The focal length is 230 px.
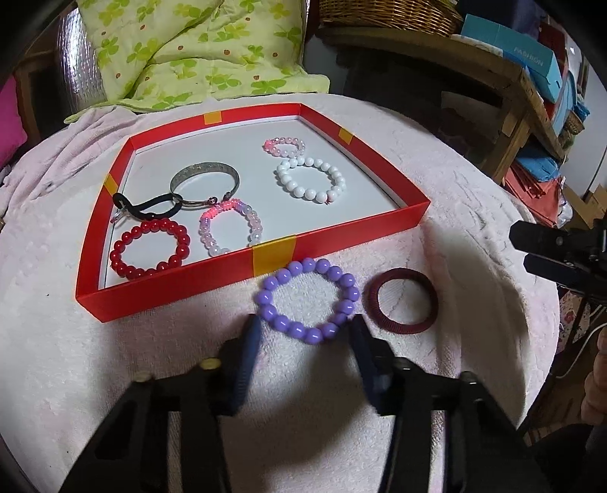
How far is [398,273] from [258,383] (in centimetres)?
11.4

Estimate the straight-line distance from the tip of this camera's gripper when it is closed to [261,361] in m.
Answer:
0.033

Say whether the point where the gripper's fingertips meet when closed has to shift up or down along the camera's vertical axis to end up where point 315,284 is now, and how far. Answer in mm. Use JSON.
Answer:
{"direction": "up", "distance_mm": 20}

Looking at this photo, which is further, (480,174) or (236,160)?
(480,174)

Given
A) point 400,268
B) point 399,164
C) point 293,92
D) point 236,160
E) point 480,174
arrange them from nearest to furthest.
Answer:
point 400,268, point 236,160, point 399,164, point 480,174, point 293,92

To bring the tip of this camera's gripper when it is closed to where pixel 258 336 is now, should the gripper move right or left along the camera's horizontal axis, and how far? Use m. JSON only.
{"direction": "left", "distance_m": 0.022}

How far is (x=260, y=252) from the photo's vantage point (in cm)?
12.5

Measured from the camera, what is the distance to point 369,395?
0.074 metres

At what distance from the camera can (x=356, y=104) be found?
0.475 m

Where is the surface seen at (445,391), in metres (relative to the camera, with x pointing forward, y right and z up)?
(0.060, 0.050, -0.046)

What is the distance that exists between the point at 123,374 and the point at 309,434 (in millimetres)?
111

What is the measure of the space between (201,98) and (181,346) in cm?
57.5

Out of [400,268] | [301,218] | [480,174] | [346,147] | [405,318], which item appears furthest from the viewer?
[480,174]

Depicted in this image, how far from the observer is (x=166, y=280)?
0.358 ft

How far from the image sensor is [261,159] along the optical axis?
225mm

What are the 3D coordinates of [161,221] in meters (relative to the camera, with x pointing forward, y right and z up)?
(0.152, -0.108, 0.029)

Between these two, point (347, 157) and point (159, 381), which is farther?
point (347, 157)

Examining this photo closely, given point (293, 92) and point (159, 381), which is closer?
point (159, 381)

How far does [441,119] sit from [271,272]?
32.76 inches

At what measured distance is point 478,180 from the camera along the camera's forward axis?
11.98 inches

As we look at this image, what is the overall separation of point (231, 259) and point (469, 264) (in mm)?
196

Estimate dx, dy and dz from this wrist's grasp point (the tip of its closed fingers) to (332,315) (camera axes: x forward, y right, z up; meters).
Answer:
(0.001, 0.017, 0.003)

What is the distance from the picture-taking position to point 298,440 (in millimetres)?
90

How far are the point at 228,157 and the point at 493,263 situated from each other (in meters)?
0.300

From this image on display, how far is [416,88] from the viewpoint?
0.641 metres

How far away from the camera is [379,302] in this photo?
0.140 meters

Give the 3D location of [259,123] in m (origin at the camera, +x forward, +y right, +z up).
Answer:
(0.294, -0.064, 0.201)
